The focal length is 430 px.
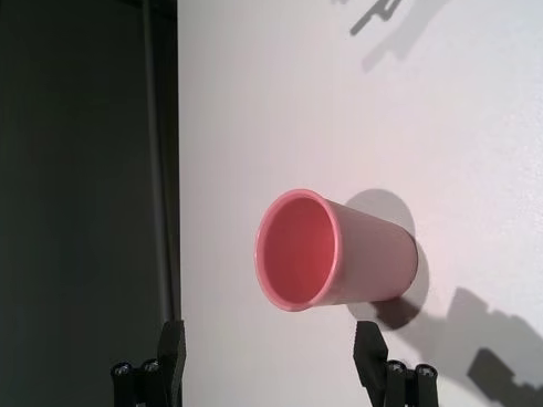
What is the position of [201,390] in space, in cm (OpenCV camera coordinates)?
(-7.1, 19.0, 43.0)

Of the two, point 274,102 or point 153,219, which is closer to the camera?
point 274,102

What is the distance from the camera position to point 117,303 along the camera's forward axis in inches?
35.80

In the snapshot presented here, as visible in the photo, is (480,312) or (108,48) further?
(108,48)

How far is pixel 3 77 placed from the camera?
97.2cm

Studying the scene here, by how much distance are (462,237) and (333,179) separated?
113 mm

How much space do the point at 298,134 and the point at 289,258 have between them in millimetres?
146

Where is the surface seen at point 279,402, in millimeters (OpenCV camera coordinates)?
(6, 159, 343)

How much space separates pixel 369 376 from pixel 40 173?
3.132ft

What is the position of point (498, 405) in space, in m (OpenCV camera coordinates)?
(0.114, 0.102, 0.220)

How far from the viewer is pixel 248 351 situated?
0.38 m

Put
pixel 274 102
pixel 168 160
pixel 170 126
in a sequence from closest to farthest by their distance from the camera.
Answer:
pixel 274 102, pixel 168 160, pixel 170 126

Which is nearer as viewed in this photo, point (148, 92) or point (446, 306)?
point (446, 306)

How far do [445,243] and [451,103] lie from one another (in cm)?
8.6

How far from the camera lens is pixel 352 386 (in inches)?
11.43

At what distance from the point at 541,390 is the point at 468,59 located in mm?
185

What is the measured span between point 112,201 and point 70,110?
0.26m

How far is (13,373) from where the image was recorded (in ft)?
2.39

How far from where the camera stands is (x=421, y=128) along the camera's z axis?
0.28 meters

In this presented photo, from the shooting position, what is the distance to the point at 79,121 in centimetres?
105.1

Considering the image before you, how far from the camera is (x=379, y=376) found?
0.490ft

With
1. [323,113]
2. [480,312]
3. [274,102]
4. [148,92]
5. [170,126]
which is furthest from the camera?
[170,126]

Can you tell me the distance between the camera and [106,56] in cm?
120.4
